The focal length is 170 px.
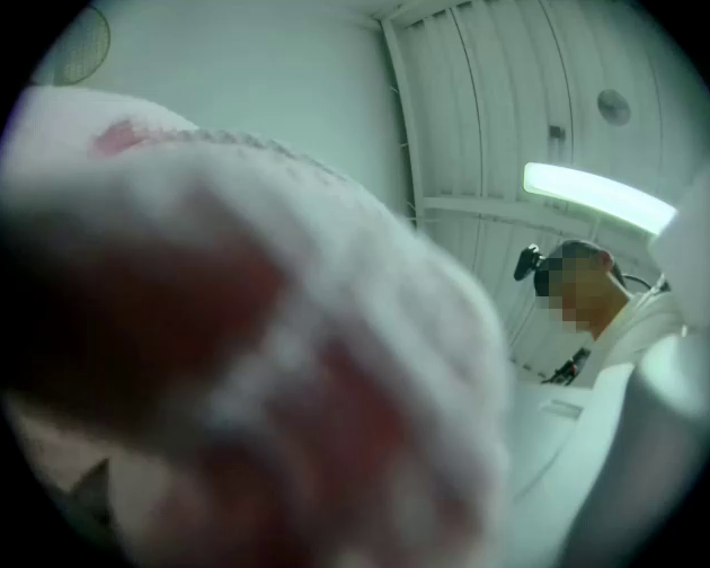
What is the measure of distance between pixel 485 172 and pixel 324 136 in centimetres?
146.5

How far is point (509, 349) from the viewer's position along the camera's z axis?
1734 mm

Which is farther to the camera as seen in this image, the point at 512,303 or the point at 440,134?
the point at 512,303

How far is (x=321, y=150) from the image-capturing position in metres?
1.15

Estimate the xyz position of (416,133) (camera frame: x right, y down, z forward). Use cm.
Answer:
(59.4, -149.3, 129.1)

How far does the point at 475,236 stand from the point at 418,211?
68.2cm

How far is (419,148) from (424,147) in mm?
81

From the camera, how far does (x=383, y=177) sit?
63.50 inches

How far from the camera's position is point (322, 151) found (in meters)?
1.15

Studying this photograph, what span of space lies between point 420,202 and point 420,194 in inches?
3.40

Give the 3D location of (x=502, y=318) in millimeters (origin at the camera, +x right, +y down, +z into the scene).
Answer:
(1839, 439, 1706)

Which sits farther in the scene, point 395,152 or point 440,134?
point 395,152

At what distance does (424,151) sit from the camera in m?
1.41

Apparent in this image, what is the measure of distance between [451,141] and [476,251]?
1.20m

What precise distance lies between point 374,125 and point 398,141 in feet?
1.23

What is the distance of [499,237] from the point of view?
1.36 m

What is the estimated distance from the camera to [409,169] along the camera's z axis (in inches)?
70.67

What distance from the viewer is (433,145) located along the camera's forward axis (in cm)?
136.8

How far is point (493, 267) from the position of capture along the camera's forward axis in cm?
156.2

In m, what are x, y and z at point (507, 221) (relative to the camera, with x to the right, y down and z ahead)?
(1.450, -0.598, 1.227)
